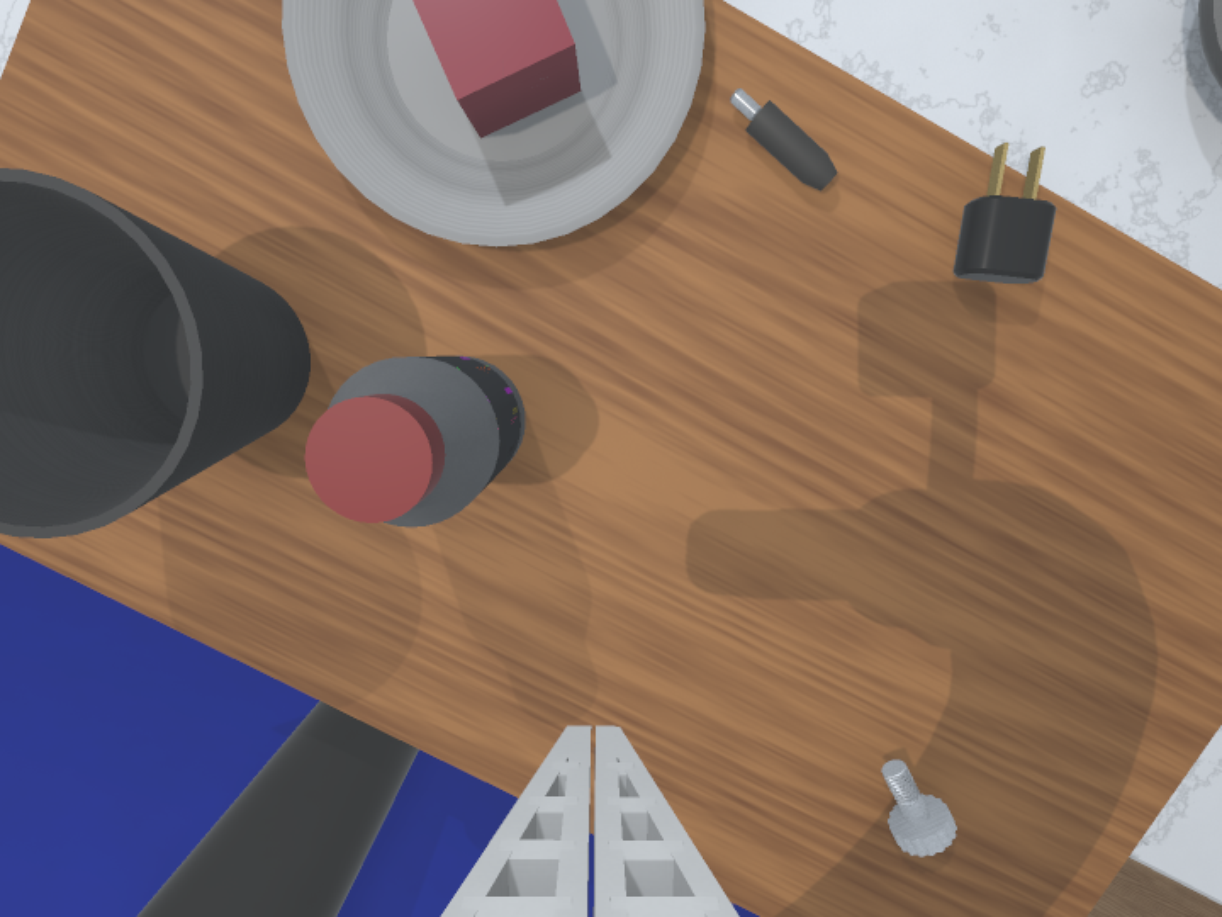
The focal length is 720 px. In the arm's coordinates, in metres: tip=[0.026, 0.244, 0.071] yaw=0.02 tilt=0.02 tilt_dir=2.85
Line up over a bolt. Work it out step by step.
Bolt: at (917, 814)
Going straight down, the gripper lands at: (604, 536)
Error right in the picture: about 0.123 m
Error up in the picture: about -0.103 m
Picture right, in the arm's axes = (cos(yaw), sin(yaw)) = (cos(0.02), sin(0.02)) = (1.000, 0.020)
Picture up, in the arm's axes = (-sin(yaw), cos(yaw)) = (-0.020, 1.000)
Move = error right * picture right + error up * picture up = 0.123 * (1.000, 0.020) + (-0.103) * (-0.020, 1.000) = (0.125, -0.101) m
New position = tip + move = (0.026, 0.244) + (0.125, -0.101) = (0.151, 0.143) m
Distance to move = sqrt(0.125^2 + (-0.101)^2) = 0.161 m
Lined up before moving (within 0.02 m)? 0.161 >= 0.02, so no
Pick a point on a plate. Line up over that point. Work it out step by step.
Plate: at (515, 168)
Going straight down, the gripper lands at: (604, 536)
Error right in the picture: about -0.034 m
Error up in the picture: about 0.135 m
Picture right, in the arm's axes = (cos(yaw), sin(yaw)) = (cos(0.02), sin(0.02)) = (1.000, 0.020)
Picture up, in the arm's axes = (-sin(yaw), cos(yaw)) = (-0.020, 1.000)
Move = error right * picture right + error up * picture up = -0.034 * (1.000, 0.020) + 0.135 * (-0.020, 1.000) = (-0.037, 0.134) m
New position = tip + move = (0.026, 0.244) + (-0.037, 0.134) = (-0.011, 0.378) m
Distance to move = sqrt((-0.037)^2 + 0.134^2) = 0.139 m
Lined up before moving (within 0.02 m)? 0.139 >= 0.02, so no
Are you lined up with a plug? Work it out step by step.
Plug: at (786, 141)
Going straight down, the gripper lands at: (604, 536)
Error right in the picture: about 0.061 m
Error up in the picture: about 0.144 m
Picture right, in the arm's axes = (cos(yaw), sin(yaw)) = (cos(0.02), sin(0.02)) = (1.000, 0.020)
Picture up, in the arm's axes = (-sin(yaw), cos(yaw)) = (-0.020, 1.000)
Move = error right * picture right + error up * picture up = 0.061 * (1.000, 0.020) + 0.144 * (-0.020, 1.000) = (0.058, 0.145) m
New position = tip + move = (0.026, 0.244) + (0.058, 0.145) = (0.084, 0.389) m
Distance to move = sqrt(0.058^2 + 0.145^2) = 0.156 m
Lined up (within 0.02 m)? 0.156 >= 0.02, so no
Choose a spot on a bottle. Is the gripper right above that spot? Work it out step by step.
Bottle: at (414, 438)
Going straight down, the gripper lands at: (604, 536)
Error right in the picture: about -0.044 m
Error up in the picture: about 0.050 m
Picture right, in the arm's axes = (cos(yaw), sin(yaw)) = (cos(0.02), sin(0.02)) = (1.000, 0.020)
Picture up, in the arm's axes = (-sin(yaw), cos(yaw)) = (-0.020, 1.000)
Move = error right * picture right + error up * picture up = -0.044 * (1.000, 0.020) + 0.050 * (-0.020, 1.000) = (-0.045, 0.049) m
New position = tip + move = (0.026, 0.244) + (-0.045, 0.049) = (-0.019, 0.293) m
Distance to move = sqrt((-0.045)^2 + 0.049^2) = 0.067 m
Lined up (within 0.02 m)? 0.067 >= 0.02, so no
